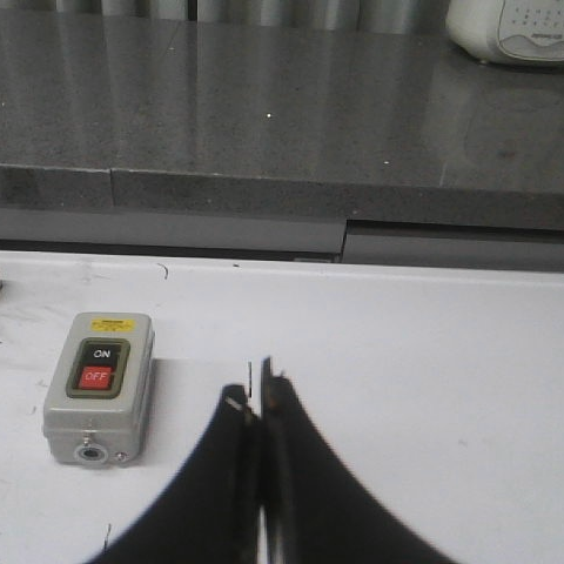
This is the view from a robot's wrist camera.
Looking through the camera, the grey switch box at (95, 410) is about 13.7 in away.
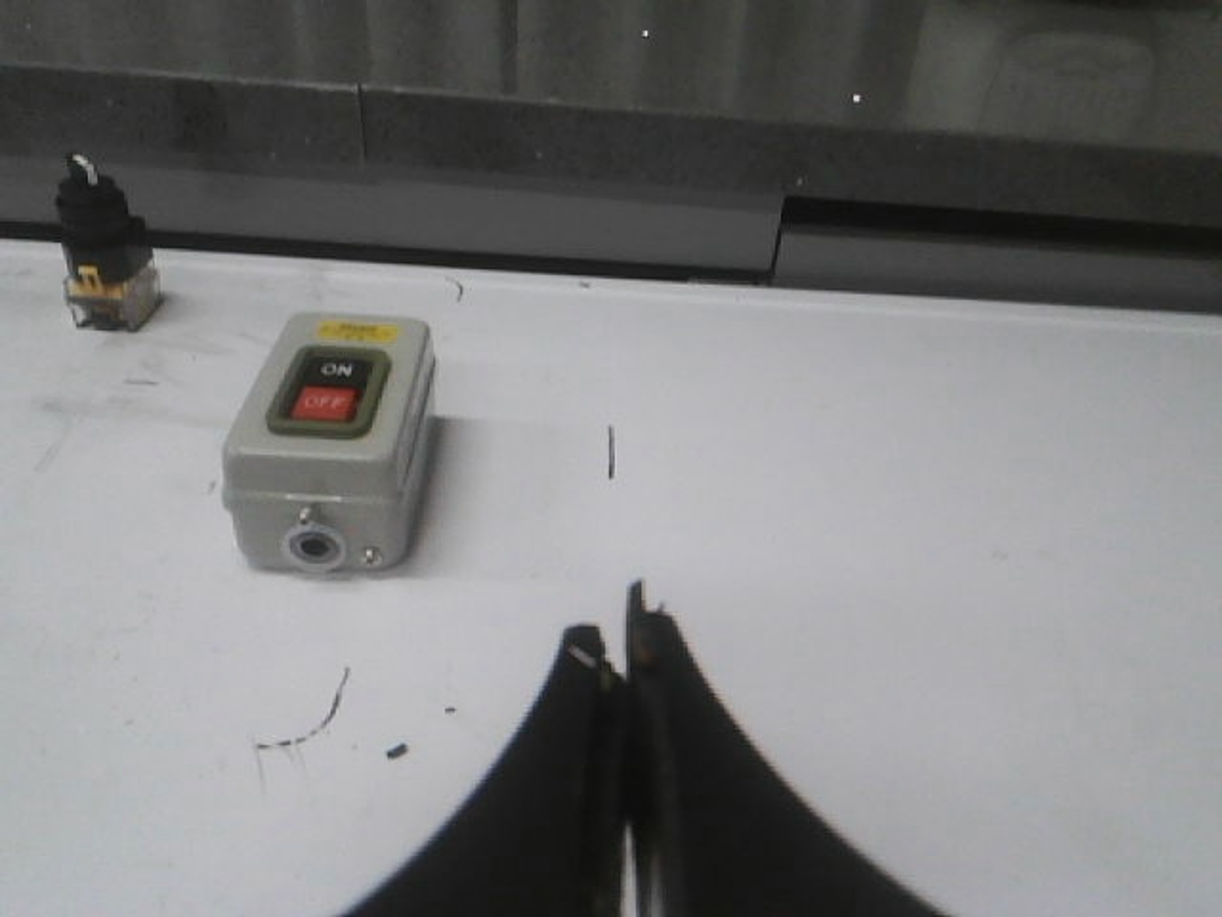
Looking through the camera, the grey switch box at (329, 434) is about 12.0 in away.
